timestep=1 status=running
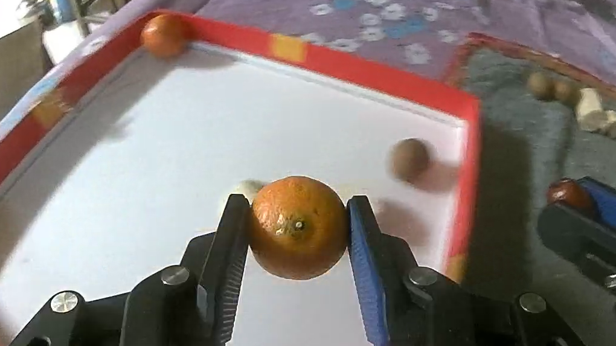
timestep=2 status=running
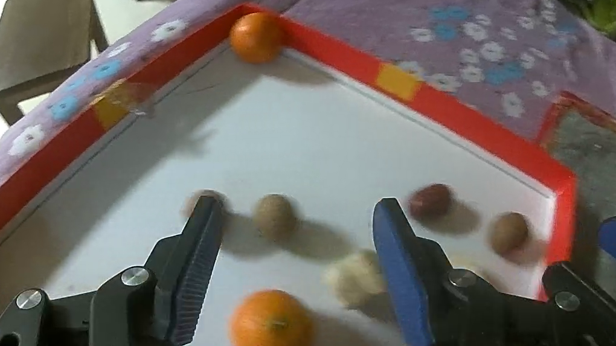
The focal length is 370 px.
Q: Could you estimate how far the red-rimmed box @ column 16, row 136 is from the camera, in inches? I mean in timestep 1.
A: 7.5
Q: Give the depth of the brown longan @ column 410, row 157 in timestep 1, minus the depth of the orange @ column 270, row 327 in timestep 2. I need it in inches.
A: 2.9
